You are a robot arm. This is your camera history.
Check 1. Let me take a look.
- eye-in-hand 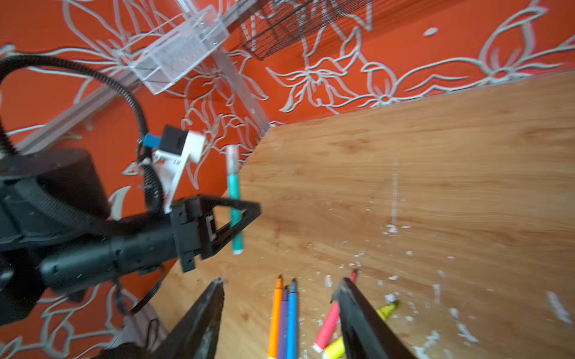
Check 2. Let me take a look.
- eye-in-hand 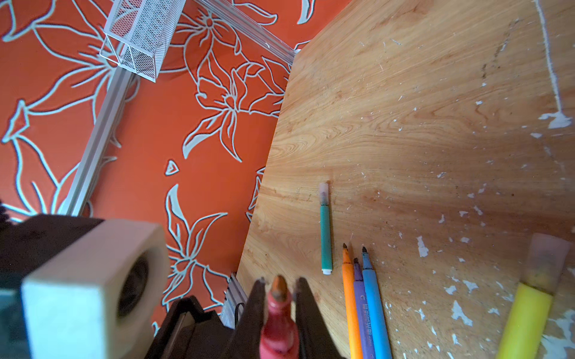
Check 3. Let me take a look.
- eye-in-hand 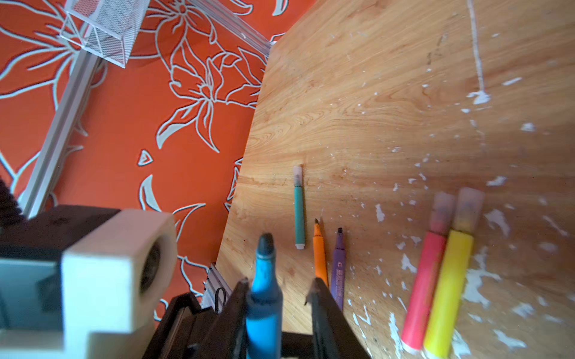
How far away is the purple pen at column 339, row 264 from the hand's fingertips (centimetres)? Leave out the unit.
18.1

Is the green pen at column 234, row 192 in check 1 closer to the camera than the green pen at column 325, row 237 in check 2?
yes

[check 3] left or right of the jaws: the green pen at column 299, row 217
right

